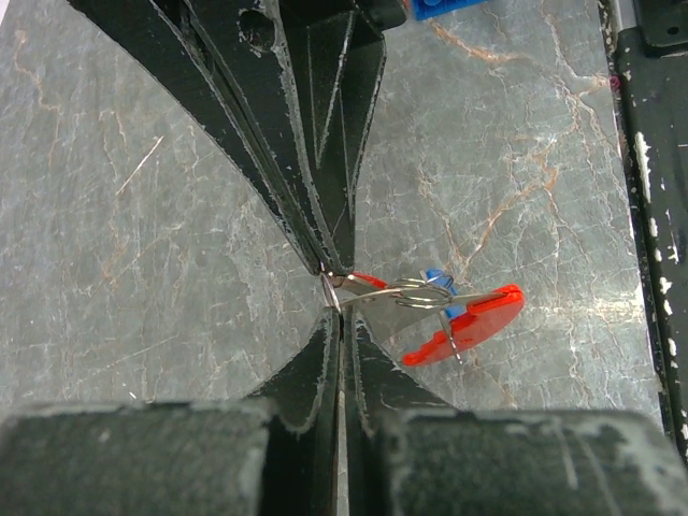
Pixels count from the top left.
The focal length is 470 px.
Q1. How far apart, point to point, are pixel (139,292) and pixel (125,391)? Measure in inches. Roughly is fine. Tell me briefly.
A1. Roughly 3 in.

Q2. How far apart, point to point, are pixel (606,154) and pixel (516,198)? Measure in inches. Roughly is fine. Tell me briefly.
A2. Roughly 2 in.

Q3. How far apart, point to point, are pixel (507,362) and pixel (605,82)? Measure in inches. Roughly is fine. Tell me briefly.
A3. Roughly 7 in.

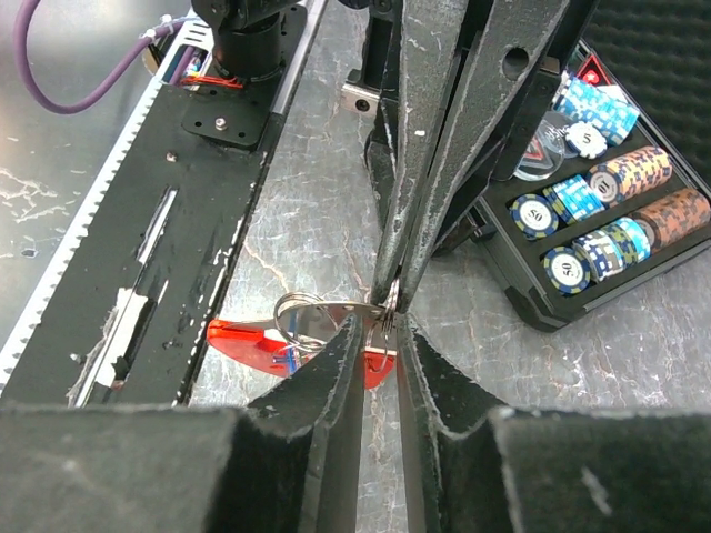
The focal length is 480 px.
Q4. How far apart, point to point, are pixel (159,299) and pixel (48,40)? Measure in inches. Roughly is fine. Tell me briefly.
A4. Roughly 12 in.

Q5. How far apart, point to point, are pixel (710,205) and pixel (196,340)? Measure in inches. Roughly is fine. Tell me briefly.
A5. Roughly 18 in.

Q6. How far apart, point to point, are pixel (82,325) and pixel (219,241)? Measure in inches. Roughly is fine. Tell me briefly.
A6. Roughly 5 in.

